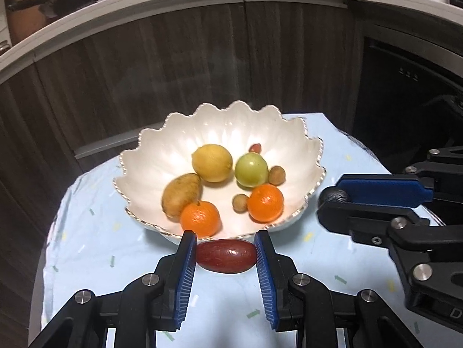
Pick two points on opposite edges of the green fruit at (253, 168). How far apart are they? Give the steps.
Physical size ~ 4.7 cm
Edges: (235, 175), (266, 164)
Size in the image = sqrt((266 - 235)**2 + (175 - 164)**2) = 33 px
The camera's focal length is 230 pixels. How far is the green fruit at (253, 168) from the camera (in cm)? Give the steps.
Distance from the camera = focal length * physical size / size in the image = 230 * 4.7 / 33 = 32.8 cm
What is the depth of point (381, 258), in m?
0.218
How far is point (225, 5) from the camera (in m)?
0.469
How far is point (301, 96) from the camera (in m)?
0.701
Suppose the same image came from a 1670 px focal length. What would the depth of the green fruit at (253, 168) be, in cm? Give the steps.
Distance from the camera = focal length * physical size / size in the image = 1670 * 4.7 / 33 = 237.8 cm
